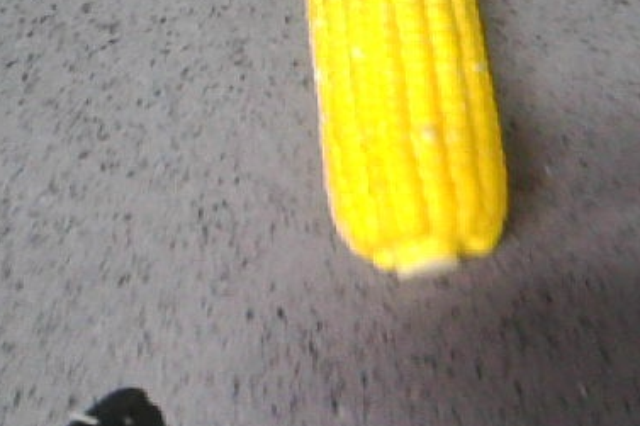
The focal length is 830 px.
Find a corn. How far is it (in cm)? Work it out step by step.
Location: (403, 82)
Opposite edges: (313, 55), (482, 37)
Span in pixels = √((482 − 313)² + (55 − 37)²) = 170 px
Real span ≈ 4.7 cm
Depth = focal length × real span ÷ span in pixels = 830 × 4.7 ÷ 170 = 22.9 cm
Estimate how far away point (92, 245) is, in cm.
25.4
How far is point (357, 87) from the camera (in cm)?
22.1
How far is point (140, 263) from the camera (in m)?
0.25
